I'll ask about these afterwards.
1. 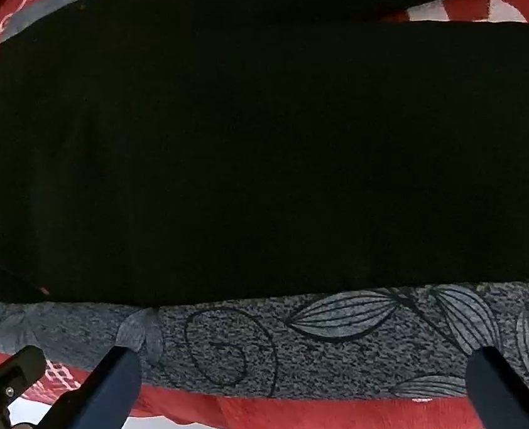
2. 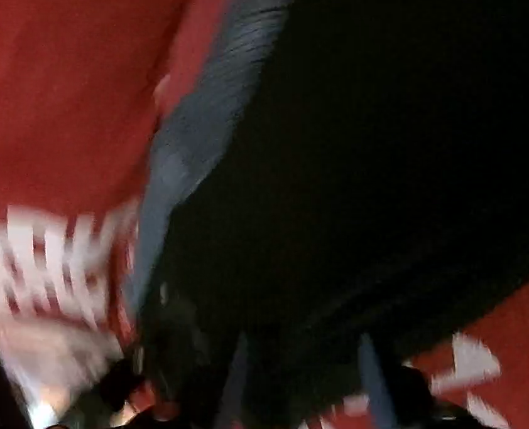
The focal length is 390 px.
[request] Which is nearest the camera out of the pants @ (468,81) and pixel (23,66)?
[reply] The pants @ (468,81).
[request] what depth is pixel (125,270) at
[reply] 58.5 cm.
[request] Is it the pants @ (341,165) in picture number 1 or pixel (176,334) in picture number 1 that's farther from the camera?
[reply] Pixel (176,334) in picture number 1.
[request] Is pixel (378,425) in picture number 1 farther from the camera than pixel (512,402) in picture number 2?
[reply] Yes.
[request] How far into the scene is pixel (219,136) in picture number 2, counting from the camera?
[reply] 19.5 cm.
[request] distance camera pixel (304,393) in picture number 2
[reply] 20.8 cm.
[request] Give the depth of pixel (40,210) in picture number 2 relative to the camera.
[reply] 43.0 cm.
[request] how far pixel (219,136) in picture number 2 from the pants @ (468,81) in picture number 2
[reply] 12.7 cm.
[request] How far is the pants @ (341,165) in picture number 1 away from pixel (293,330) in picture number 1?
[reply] 7.8 cm.
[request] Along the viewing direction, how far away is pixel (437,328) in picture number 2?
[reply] 13.2 cm.
